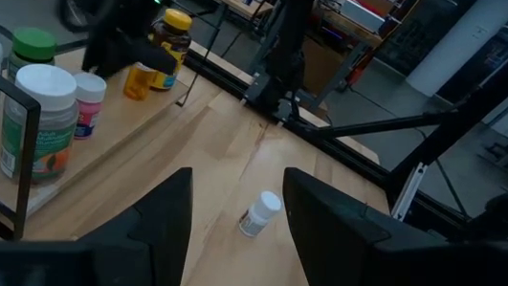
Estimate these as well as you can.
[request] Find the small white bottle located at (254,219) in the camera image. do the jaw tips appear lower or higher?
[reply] higher
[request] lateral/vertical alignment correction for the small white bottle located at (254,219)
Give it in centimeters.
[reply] 4.9 cm right; 21.7 cm down
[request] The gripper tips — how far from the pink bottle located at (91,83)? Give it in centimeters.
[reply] 31.0 cm
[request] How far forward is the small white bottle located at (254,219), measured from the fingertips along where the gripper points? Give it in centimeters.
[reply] 27.8 cm
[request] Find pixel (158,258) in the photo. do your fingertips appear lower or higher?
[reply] higher
